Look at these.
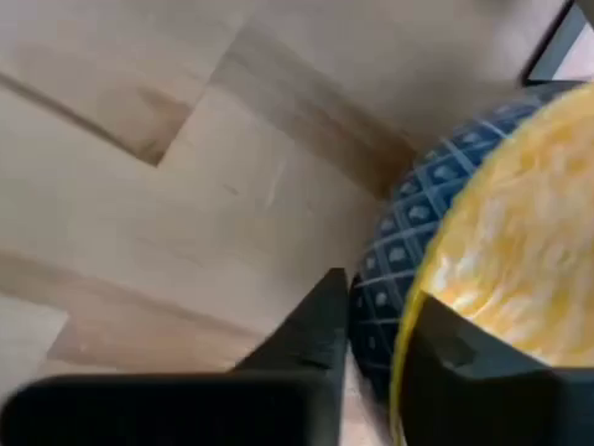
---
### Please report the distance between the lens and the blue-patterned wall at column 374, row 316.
The distance between the lens and the blue-patterned wall at column 374, row 316 is 8.5 centimeters.

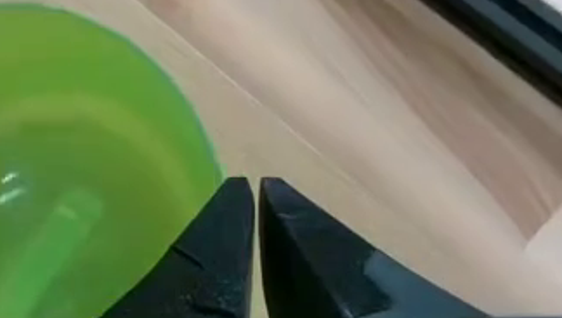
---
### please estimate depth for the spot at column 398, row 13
In camera coordinates, the spot at column 398, row 13 has a depth of 22.7 centimeters.

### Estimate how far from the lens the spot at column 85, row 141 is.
The depth of the spot at column 85, row 141 is 17.8 centimeters.

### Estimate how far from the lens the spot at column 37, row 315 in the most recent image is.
The spot at column 37, row 315 in the most recent image lies at roughly 17.4 centimeters from the camera.

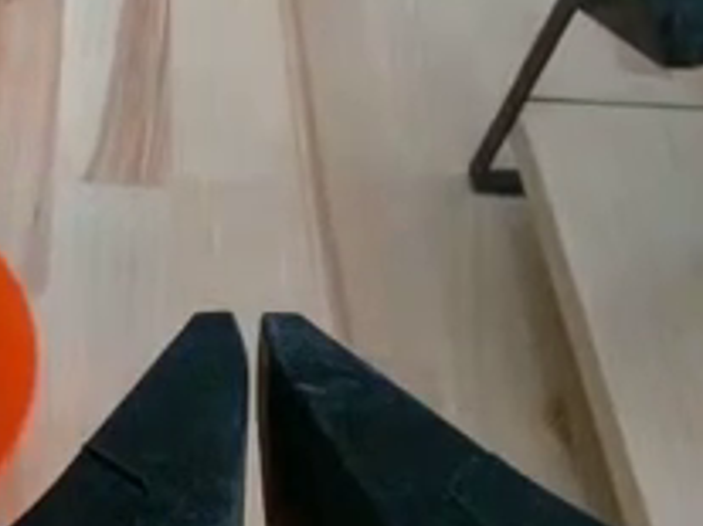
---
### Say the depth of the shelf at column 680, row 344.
The estimated depth of the shelf at column 680, row 344 from the camera is 36.0 centimeters.

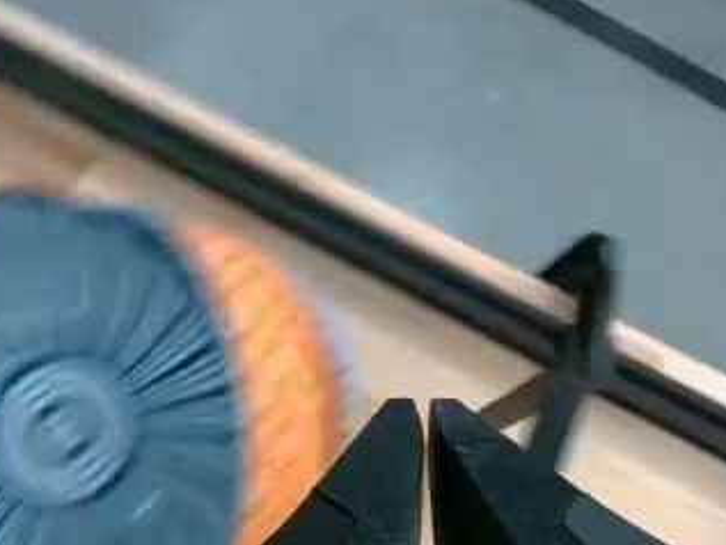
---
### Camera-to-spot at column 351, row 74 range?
The distance from the camera to the spot at column 351, row 74 is 141.6 centimeters.

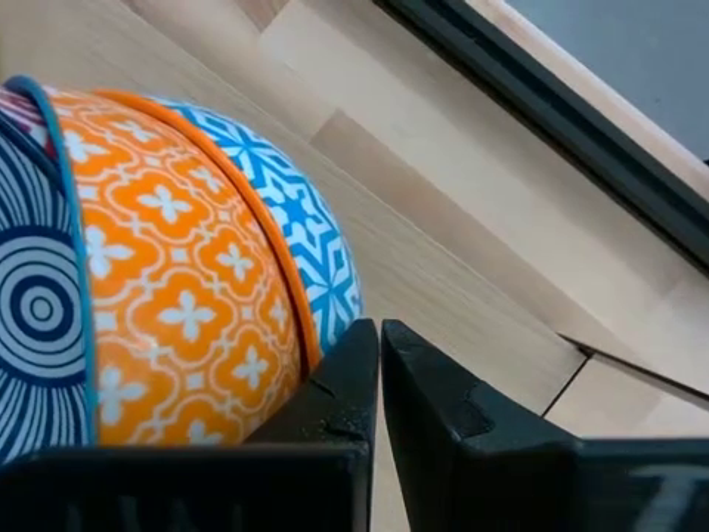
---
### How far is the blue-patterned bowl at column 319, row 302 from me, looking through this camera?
The distance between the lens and the blue-patterned bowl at column 319, row 302 is 10.5 centimeters.

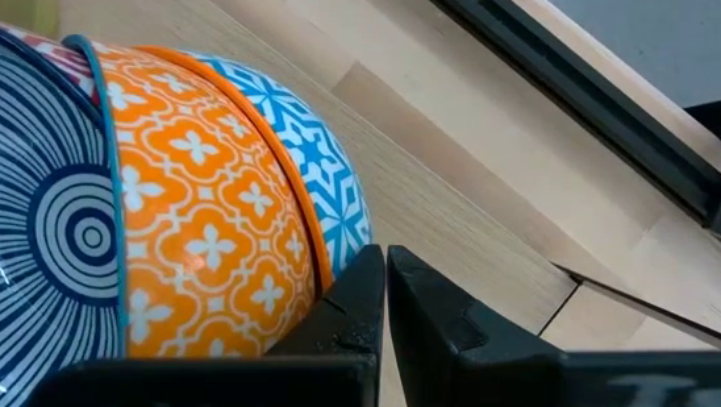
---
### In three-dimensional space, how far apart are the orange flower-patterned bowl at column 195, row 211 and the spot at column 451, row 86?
The distance of the orange flower-patterned bowl at column 195, row 211 from the spot at column 451, row 86 is about 19.4 centimeters.

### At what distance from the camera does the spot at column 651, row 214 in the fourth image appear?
The camera is separated from the spot at column 651, row 214 in the fourth image by 141.3 centimeters.

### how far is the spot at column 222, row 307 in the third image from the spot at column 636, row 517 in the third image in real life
In the real scene, the spot at column 636, row 517 in the third image and the spot at column 222, row 307 in the third image are separated by 14.1 centimeters, point to point.

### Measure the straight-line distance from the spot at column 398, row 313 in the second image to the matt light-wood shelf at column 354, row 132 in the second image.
As the crow flies, the spot at column 398, row 313 in the second image to the matt light-wood shelf at column 354, row 132 in the second image is 15.7 centimeters.

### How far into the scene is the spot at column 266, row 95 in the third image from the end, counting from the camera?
The spot at column 266, row 95 in the third image from the end sits 136.8 centimeters from the camera.

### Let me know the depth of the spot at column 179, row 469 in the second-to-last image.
The estimated depth of the spot at column 179, row 469 in the second-to-last image from the camera is 3.4 centimeters.

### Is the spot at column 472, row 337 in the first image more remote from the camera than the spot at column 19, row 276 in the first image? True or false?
False.

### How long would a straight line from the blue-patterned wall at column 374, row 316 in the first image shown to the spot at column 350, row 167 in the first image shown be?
The 3D distance between the blue-patterned wall at column 374, row 316 in the first image shown and the spot at column 350, row 167 in the first image shown comes to 5.1 centimeters.

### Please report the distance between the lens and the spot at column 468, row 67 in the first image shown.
The spot at column 468, row 67 in the first image shown is at a depth of 12.0 centimeters.

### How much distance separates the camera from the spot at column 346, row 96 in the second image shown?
The camera depth at the spot at column 346, row 96 in the second image shown is 22.1 centimeters.

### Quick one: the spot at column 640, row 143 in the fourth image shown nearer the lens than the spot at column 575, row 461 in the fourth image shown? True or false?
False.

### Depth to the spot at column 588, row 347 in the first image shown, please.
The photo places the spot at column 588, row 347 in the first image shown at a depth of 12.1 centimeters.

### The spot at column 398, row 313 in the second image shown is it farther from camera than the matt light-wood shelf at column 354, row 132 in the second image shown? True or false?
False.

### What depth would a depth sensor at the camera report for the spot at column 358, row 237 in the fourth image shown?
The photo places the spot at column 358, row 237 in the fourth image shown at a depth of 36.9 centimeters.

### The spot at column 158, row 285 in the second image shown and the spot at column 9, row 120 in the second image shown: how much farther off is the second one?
The distance from the camera to the spot at column 9, row 120 in the second image shown exceeds that to the spot at column 158, row 285 in the second image shown by 10.5 centimeters.

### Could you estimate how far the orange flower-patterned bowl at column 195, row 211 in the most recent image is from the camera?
The depth of the orange flower-patterned bowl at column 195, row 211 in the most recent image is 8.0 centimeters.

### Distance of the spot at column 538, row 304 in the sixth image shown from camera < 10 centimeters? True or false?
False.

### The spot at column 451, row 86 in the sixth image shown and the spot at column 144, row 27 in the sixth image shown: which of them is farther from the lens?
Depth comparison of the spot at column 451, row 86 in the sixth image shown and the spot at column 144, row 27 in the sixth image shown: the farther is the spot at column 451, row 86 in the sixth image shown.

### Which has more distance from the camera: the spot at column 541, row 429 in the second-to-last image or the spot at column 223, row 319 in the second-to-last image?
In terms of distance to the camera, between the spot at column 223, row 319 in the second-to-last image and the spot at column 541, row 429 in the second-to-last image the larger belongs to the spot at column 223, row 319 in the second-to-last image.

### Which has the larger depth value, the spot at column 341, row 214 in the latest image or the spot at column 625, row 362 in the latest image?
Of the pair the spot at column 341, row 214 in the latest image and the spot at column 625, row 362 in the latest image, the one farther out is the spot at column 341, row 214 in the latest image.

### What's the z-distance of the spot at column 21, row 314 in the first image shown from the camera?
The camera is separated from the spot at column 21, row 314 in the first image shown by 10.7 centimeters.

